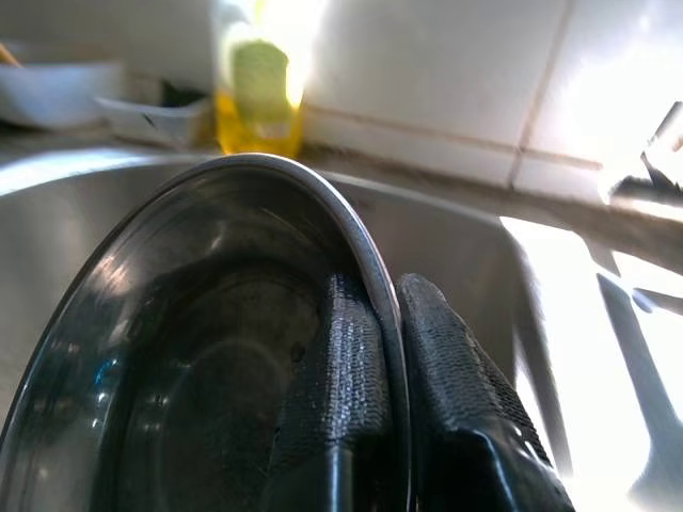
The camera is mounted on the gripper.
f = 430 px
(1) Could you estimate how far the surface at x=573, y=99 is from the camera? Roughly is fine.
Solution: The camera is 12 inches from the surface at x=573, y=99.
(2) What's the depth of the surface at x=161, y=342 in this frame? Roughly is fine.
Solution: Maybe 7 inches.
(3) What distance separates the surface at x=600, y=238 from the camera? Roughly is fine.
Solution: 12 inches.
